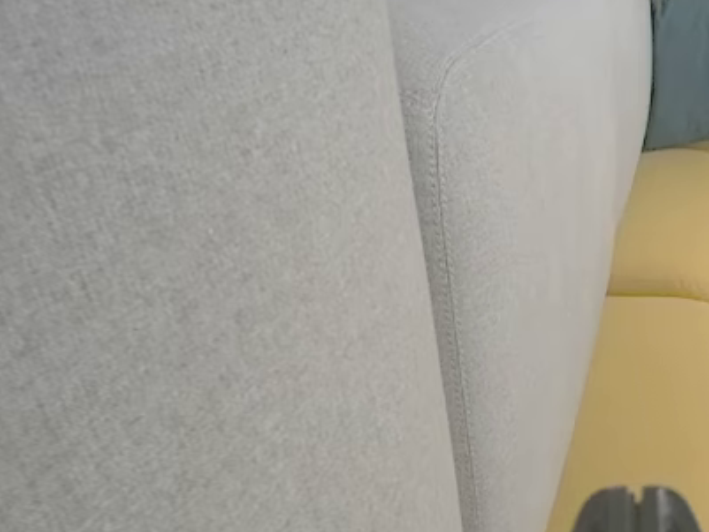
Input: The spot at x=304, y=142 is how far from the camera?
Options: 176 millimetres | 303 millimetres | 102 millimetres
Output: 303 millimetres
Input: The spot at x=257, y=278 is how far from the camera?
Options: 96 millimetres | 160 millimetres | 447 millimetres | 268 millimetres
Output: 268 millimetres
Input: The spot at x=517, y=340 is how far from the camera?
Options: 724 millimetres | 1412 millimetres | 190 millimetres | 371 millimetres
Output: 724 millimetres
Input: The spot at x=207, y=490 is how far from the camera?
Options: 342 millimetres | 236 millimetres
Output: 236 millimetres
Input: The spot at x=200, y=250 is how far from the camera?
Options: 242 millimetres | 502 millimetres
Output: 242 millimetres
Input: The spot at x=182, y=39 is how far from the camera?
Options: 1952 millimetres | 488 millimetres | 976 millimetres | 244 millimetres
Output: 244 millimetres
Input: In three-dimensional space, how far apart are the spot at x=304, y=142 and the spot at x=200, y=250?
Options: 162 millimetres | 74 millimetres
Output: 74 millimetres
